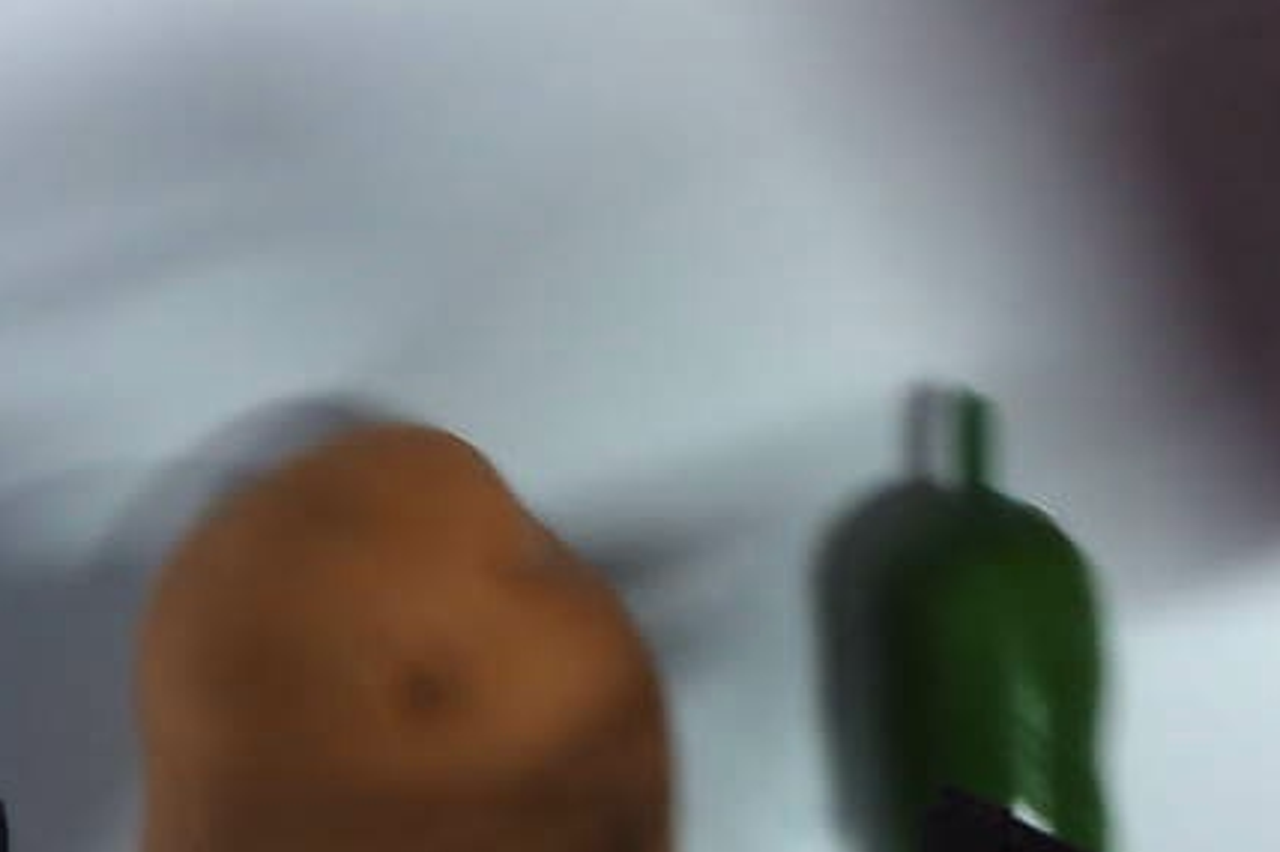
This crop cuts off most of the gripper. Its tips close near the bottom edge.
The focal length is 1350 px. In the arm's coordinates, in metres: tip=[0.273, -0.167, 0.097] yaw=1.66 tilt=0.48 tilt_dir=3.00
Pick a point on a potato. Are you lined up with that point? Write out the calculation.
Potato: at (405, 793)
Where the gripper would land: (449, 824)
Gap right in the picture ≈ -0.005 m
Gap up in the picture ≈ 0.003 m
Picture right, in the arm's axes = (cos(yaw), sin(yaw)) = (cos(1.66), sin(1.66)) = (-0.089, 0.996)
Picture up, in the arm's axes = (-sin(yaw), cos(yaw)) = (-0.996, -0.089)
Move = gap right × picture right + gap up × picture up = -0.005 × (-0.089, 0.996) + 0.003 × (-0.996, -0.089) = (-0.003, -0.005) m
Target = tip + move = (0.273, -0.167) + (-0.003, -0.005) = (0.270, -0.172) m
Distance to move = √((-0.003)² + (-0.005)²) = 0.006 m
Lined up (within 0.02 m)? 0.006 < 0.02, so yes
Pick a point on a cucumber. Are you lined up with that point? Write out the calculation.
Cucumber: at (1000, 712)
Where the gripper would land: (449, 824)
Gap right in the picture ≈ 0.081 m
Gap up in the picture ≈ 0.013 m
Picture right, in the arm's axes = (cos(yaw), sin(yaw)) = (cos(1.66), sin(1.66)) = (-0.089, 0.996)
Picture up, in the arm's axes = (-sin(yaw), cos(yaw)) = (-0.996, -0.089)
Move = gap right × picture right + gap up × picture up = 0.081 × (-0.089, 0.996) + 0.013 × (-0.996, -0.089) = (-0.020, 0.080) m
Target = tip + move = (0.273, -0.167) + (-0.020, 0.080) = (0.253, -0.087) m
Distance to move = √((-0.020)² + 0.080²) = 0.082 m
Lined up (within 0.02 m)? 0.082 ≥ 0.02, so no
